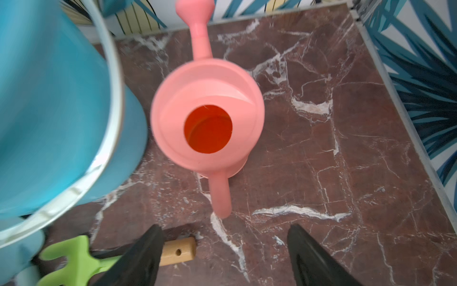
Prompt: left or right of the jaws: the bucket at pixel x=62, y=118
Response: Looks like left.

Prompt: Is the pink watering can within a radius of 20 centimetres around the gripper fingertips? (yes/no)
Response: yes

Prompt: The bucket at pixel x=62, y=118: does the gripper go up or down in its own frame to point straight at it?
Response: Go up.

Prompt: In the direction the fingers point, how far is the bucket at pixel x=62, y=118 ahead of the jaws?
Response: The bucket at pixel x=62, y=118: 4.4 centimetres.

